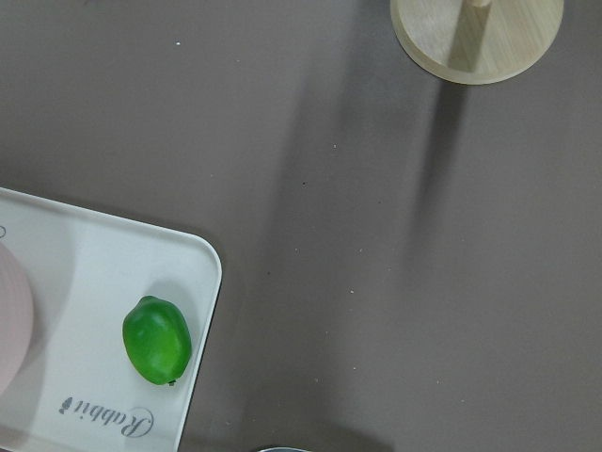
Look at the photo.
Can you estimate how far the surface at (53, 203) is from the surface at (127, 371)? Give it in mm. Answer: 172
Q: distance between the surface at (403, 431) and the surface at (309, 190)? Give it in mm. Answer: 220
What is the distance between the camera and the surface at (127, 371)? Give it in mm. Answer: 388
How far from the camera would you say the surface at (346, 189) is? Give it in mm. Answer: 390
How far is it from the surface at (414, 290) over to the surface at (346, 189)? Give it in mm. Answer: 106
